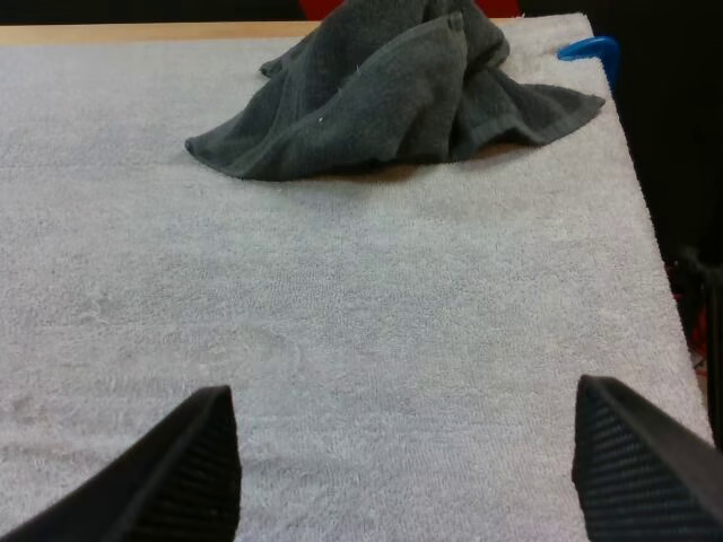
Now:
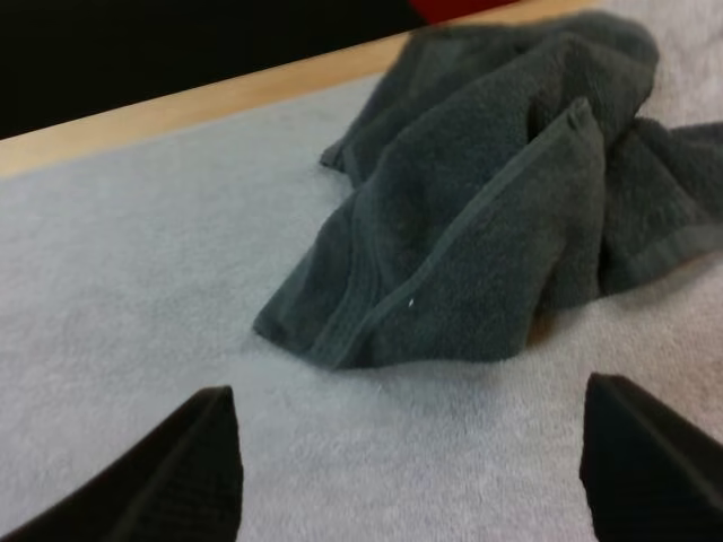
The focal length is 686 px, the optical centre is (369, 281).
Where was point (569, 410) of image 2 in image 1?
[415, 214]
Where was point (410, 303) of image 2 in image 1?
[320, 120]
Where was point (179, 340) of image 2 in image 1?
[115, 152]
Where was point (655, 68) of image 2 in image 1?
[505, 58]
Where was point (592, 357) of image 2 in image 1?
[436, 190]
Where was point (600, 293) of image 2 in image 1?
[448, 154]
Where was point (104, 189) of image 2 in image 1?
[71, 63]
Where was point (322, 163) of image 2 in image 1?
[262, 70]
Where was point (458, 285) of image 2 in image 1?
[357, 105]
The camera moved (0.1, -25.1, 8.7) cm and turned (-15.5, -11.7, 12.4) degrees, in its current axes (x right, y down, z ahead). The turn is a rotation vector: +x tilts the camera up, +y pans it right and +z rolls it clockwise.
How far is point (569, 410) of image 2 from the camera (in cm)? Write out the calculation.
In image 1: (415, 214)
Lens distortion: small
With the camera's turn undone = (415, 214) rotated by (15.5, 11.7, -12.4) degrees = (529, -14)
Shift in y = -14 - 410 = -424 px
Pixels from centre = -14 - 281 = -295 px
Depth = (focal length * move down - pixels from centre * move ahead) / shift = (686 * (-25.1) - (-295) * 8.7) / (-424) = (-17218.6 - (-2566.5)) / (-424) = -14652.1 / (-424) = 34.6 cm
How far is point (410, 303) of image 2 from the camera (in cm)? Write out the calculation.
In image 1: (320, 120)
Lens distortion: small
With the camera's turn undone = (320, 120) rotated by (15.5, 11.7, -12.4) degrees = (404, -93)
Shift in y = -93 - 303 = -396 px
Pixels from centre = -93 - 281 = -374 px
Depth = (focal length * move down - pixels from centre * move ahead) / shift = (686 * (-25.1) - (-374) * 8.7) / (-396) = (-17218.6 - (-3253.8)) / (-396) = -13964.8 / (-396) = 35.3 cm
